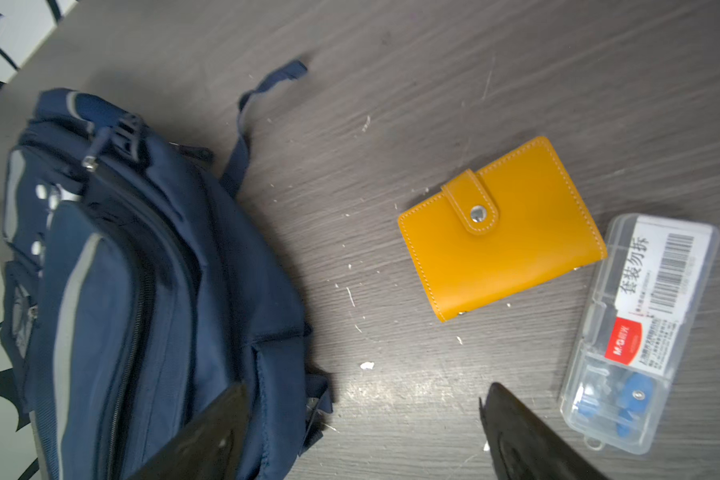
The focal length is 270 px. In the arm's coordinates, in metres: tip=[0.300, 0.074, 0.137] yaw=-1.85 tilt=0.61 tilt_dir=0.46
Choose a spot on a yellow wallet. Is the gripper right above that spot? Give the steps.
Yellow wallet: pixel (499, 233)
Spot straight below the gripper: (431, 312)
Offset right in the picture ≈ 0.042 m
Offset up in the picture ≈ 0.052 m
Picture right, in the arm's axes = (cos(yaw), sin(yaw)) = (cos(-1.85), sin(-1.85)) = (-0.276, -0.961)
Picture up, in the arm's axes = (-sin(yaw), cos(yaw)) = (0.961, -0.276)
Move = offset right × picture right + offset up × picture up = 0.042 × (-0.276, -0.961) + 0.052 × (0.961, -0.276) = (0.038, -0.055) m
New position = tip + move = (0.300, 0.074) + (0.038, -0.055) = (0.338, 0.019) m
Length of the move = √(0.038² + (-0.055)²) = 0.067 m
Lined up (within 0.02 m)? 0.067 ≥ 0.02, so no
